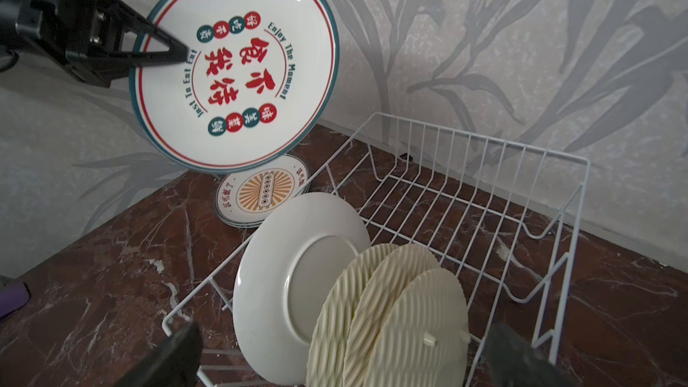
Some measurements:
- Sliding the camera sideways to get the plate at [226, 108] out of the shot quickest, which way should it move, right or left?
- Right.
- Suppose you trimmed away the right half of the picture. Would most of the plate at [226, 108] remain?
- Yes.
